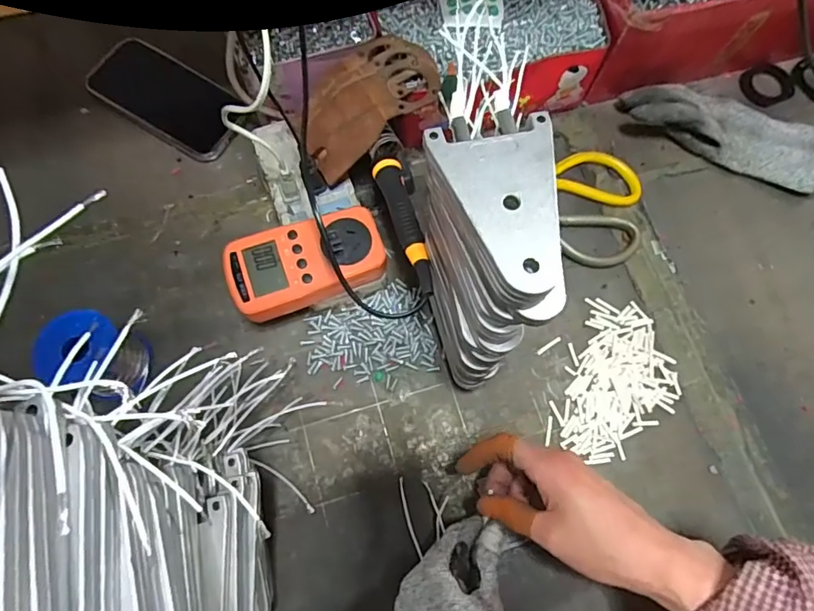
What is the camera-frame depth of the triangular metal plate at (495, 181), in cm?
26.1
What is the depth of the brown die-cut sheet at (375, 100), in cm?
45.7
